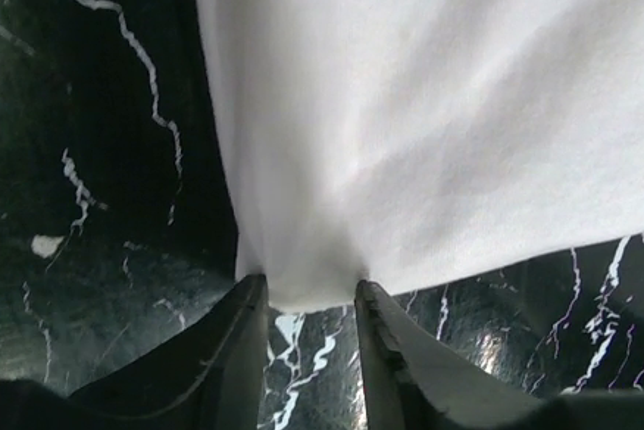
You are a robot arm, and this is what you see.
If the hand keeps moving straight where it points, how far until the fingertips are level with the white cloth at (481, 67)? -> 0.031 m
which way to nudge the arm for the white cloth, left or right -> Right
